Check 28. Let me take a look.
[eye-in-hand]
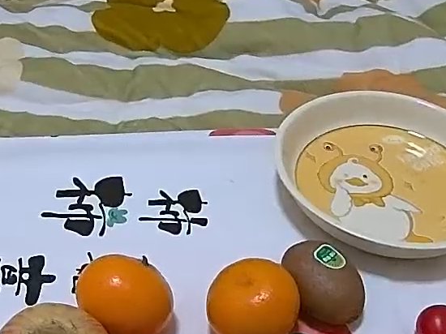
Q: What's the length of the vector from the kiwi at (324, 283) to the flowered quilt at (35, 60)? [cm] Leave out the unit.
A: 76.2
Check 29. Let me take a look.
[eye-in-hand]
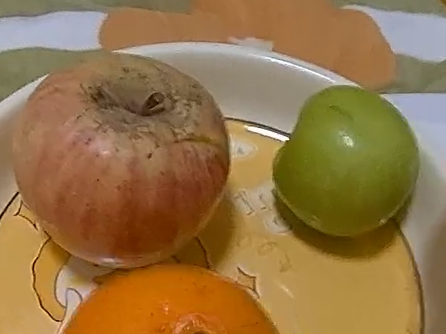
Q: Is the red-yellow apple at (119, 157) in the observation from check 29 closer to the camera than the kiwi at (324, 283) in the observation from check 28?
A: yes
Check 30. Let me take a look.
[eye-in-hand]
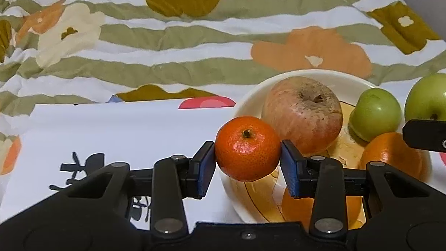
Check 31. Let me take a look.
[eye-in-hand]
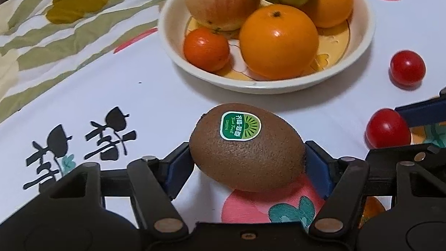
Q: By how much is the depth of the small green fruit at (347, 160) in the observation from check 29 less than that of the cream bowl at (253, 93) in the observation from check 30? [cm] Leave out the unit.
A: 7.0
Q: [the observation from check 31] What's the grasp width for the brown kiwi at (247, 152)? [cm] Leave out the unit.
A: 6.3
